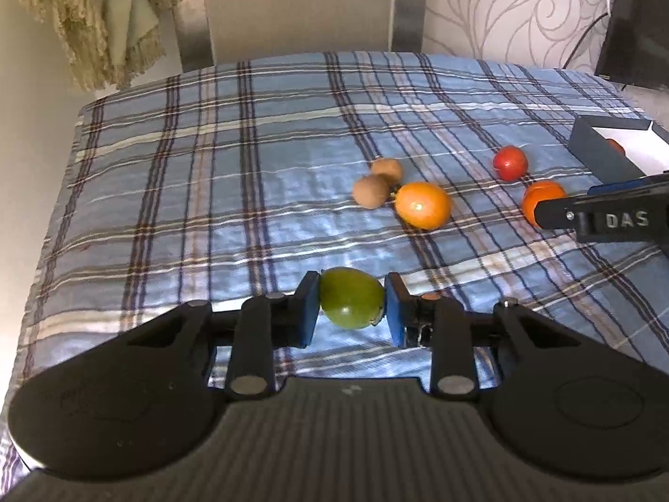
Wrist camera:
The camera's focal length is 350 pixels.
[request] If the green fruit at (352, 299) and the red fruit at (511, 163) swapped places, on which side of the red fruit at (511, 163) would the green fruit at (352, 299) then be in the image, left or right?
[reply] Right
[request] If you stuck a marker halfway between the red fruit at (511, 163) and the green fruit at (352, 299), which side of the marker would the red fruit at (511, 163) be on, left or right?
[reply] Right
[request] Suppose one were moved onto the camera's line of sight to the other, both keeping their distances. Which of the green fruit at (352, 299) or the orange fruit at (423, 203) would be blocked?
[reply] The orange fruit
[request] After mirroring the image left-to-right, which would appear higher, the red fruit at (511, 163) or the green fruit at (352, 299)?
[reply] The red fruit
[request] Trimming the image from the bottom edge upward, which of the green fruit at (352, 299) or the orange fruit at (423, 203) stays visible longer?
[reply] The orange fruit
